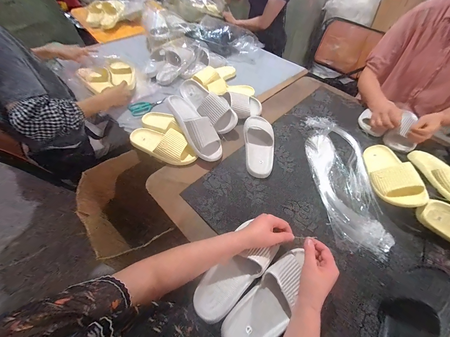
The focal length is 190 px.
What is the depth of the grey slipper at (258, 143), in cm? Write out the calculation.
Edge pixels: (257, 116), (262, 178)
Physical size parallel to the image plane ≈ 21.9 cm
Size in the image = √((262 − 257)² + (178 − 116)²) = 62 px
Distance from the camera = focal length × physical size ÷ size in the image = 190 × 21.9 ÷ 62 = 67.1 cm
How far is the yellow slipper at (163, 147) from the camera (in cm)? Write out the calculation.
Edge pixels: (135, 129), (196, 159)
Physical size parallel to the image plane ≈ 22.5 cm
Size in the image = √((196 − 135)² + (159 − 129)²) = 68 px
Distance from the camera = focal length × physical size ÷ size in the image = 190 × 22.5 ÷ 68 = 62.9 cm
